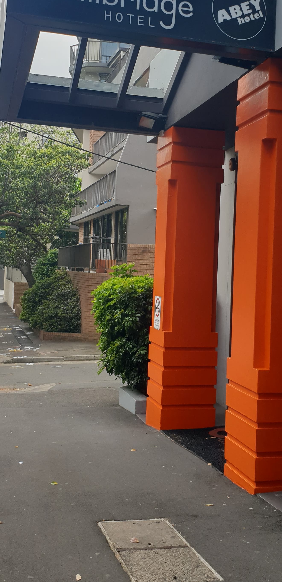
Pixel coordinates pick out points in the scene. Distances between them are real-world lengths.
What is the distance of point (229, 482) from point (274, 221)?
2.56 m

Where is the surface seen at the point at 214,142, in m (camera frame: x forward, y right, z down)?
(8.68, 1.00, -2.01)

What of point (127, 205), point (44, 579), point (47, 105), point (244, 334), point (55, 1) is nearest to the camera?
point (44, 579)

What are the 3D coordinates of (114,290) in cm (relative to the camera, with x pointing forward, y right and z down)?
(1042, -42, -1)

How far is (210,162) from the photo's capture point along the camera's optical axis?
869 centimetres

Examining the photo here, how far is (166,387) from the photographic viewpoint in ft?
28.5

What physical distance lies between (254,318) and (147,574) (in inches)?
94.1

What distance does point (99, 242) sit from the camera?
26538mm

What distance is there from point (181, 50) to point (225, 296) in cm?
516

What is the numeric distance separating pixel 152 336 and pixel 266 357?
343 cm

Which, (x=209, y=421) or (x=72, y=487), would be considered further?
(x=209, y=421)

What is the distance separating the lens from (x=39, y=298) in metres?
27.4

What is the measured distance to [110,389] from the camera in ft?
42.1

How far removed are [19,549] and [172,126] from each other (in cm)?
565

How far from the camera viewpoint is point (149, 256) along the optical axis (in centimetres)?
2257

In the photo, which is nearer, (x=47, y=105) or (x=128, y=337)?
(x=47, y=105)

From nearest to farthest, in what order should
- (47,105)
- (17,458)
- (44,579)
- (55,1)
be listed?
(44,579) < (55,1) < (17,458) < (47,105)

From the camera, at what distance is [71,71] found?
9.57 metres

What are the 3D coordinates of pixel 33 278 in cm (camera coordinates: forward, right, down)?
(3434, -559, -64)

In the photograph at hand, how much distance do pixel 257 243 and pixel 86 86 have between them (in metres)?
3.84

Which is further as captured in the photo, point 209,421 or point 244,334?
point 209,421

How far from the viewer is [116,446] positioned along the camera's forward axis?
25.8 feet

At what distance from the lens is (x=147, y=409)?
9.30m
